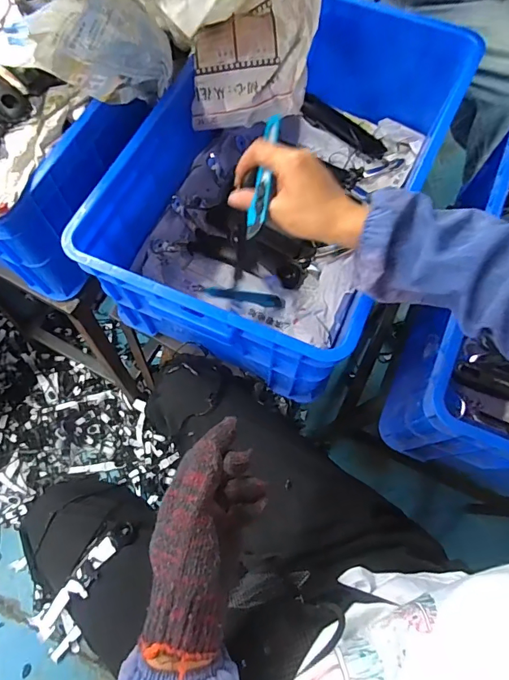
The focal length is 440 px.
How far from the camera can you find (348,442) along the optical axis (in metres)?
1.086

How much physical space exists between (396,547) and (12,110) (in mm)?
717

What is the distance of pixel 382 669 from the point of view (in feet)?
0.920

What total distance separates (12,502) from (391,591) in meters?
0.960

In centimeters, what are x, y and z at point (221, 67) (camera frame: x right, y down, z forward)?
(-4.6, -36.3, 58.3)

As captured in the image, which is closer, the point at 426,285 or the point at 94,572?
the point at 426,285

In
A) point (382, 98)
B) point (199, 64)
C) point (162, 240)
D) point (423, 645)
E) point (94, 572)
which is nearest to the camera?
point (423, 645)

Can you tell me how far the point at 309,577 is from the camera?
435 mm

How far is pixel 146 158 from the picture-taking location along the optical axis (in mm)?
568

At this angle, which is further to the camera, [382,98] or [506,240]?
[382,98]

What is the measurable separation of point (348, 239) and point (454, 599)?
279mm

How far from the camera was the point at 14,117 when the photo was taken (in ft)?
1.844

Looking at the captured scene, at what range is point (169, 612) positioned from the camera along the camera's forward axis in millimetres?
309

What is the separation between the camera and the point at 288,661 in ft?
1.201

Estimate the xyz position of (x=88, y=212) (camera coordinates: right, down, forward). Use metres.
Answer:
(-0.195, -0.150, 0.503)

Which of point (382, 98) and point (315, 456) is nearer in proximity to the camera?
point (315, 456)

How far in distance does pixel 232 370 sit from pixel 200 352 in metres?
0.055

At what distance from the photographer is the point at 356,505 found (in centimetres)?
51.9

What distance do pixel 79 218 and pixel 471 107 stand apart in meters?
0.765

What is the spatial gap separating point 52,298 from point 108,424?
1.768 feet

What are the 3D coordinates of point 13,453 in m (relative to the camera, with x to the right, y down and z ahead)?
(-0.605, 0.284, 1.056)

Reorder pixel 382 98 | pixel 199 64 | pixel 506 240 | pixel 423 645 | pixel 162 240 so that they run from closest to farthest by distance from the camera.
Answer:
pixel 423 645, pixel 506 240, pixel 199 64, pixel 162 240, pixel 382 98

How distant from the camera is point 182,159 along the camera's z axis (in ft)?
2.125
